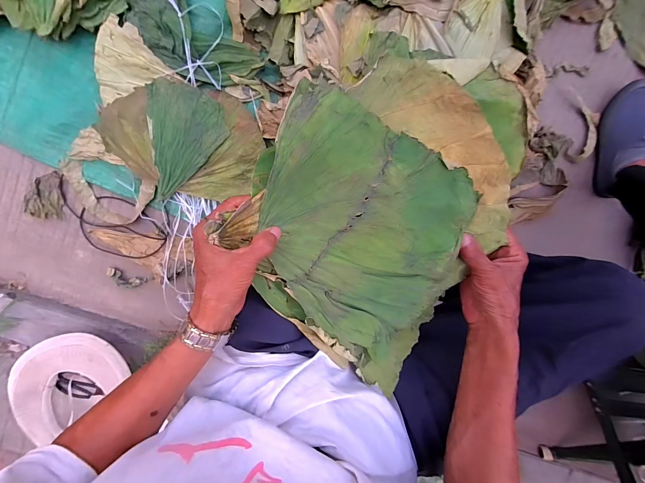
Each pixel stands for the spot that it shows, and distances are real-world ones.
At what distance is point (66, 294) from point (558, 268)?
3.285 feet

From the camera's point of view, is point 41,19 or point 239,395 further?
point 41,19

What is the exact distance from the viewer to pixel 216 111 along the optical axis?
0.64 meters

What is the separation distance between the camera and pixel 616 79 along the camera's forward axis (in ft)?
2.39

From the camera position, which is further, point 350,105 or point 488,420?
point 488,420

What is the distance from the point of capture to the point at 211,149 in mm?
658

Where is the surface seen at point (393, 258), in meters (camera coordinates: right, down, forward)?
(0.075, 0.017, 0.305)

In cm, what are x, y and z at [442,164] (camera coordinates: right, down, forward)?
(10.9, -7.0, 26.4)

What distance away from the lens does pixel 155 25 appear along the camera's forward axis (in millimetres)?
572

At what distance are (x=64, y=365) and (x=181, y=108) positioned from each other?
2.041 feet

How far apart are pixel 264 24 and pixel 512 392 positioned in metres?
0.77

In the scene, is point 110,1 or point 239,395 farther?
point 110,1

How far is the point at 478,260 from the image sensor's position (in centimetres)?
29.8

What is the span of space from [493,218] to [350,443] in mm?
275

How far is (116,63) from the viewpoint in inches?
23.48

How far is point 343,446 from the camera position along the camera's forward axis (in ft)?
0.95

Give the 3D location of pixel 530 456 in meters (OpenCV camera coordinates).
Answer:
(0.586, 0.608, 0.814)

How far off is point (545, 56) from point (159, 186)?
0.97 m

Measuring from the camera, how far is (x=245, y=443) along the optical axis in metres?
0.26

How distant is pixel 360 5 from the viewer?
0.59 metres

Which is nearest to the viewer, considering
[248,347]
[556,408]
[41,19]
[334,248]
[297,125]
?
[297,125]

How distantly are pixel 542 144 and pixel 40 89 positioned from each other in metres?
1.16

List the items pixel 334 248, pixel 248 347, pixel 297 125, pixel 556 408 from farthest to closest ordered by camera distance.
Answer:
1. pixel 556 408
2. pixel 248 347
3. pixel 334 248
4. pixel 297 125
